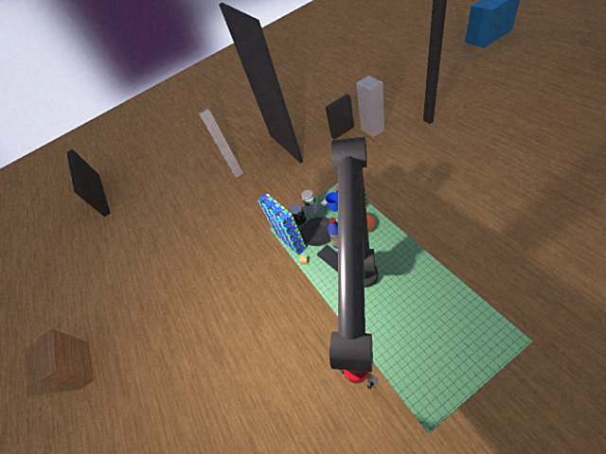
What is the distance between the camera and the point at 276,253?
254.0cm

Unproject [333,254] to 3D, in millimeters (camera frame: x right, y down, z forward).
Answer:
(152, 138, 1565)

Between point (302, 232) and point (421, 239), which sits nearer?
point (302, 232)

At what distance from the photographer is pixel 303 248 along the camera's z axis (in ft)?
5.288

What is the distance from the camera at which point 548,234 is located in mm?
2113

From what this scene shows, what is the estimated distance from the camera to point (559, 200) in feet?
7.339

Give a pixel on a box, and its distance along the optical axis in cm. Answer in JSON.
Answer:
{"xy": [282, 223], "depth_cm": 140.2}

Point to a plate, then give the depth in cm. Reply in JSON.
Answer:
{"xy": [315, 232], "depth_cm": 167.5}

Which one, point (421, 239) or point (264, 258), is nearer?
point (421, 239)

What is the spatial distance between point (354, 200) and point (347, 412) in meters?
1.417

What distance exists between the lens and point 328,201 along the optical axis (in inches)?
67.68

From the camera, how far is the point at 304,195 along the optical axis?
166.0 cm

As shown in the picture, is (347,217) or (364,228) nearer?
(347,217)

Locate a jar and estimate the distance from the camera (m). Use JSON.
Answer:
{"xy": [310, 201], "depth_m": 1.662}

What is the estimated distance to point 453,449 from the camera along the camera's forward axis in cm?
159.0

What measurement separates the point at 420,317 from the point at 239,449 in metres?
1.338

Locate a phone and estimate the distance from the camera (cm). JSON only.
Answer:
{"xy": [329, 256], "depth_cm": 156.5}

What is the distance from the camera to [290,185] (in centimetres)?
294.3

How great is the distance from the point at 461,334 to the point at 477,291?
91.3cm

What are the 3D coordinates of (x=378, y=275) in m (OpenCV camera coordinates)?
(0.344, 0.223, 1.445)

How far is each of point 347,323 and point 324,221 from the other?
0.899 meters
